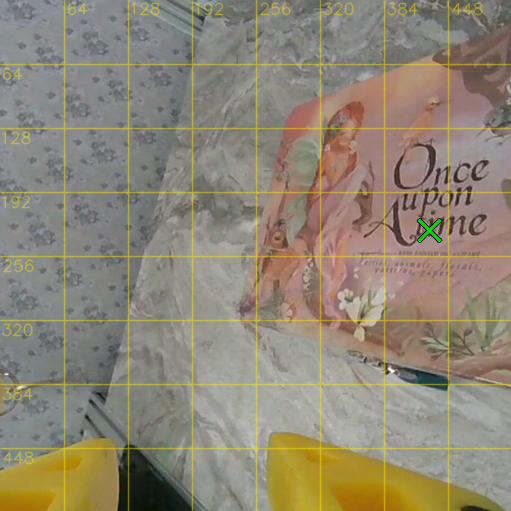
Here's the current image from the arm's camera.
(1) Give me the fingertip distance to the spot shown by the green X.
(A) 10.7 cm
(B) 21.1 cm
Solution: (B) 21.1 cm
